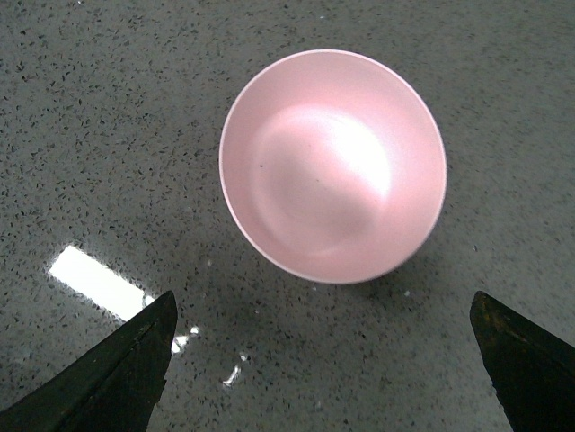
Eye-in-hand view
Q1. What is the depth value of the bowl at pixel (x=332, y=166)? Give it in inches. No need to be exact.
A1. 9 in or so.

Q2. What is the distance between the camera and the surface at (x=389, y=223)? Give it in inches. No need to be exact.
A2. The camera is 8 in from the surface at (x=389, y=223).

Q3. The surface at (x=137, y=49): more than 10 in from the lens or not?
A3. No

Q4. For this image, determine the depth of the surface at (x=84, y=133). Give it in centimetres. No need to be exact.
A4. About 20 cm from the camera.

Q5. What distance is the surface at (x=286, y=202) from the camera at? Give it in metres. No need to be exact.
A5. 0.22 m.

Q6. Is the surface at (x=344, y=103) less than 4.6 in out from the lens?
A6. No

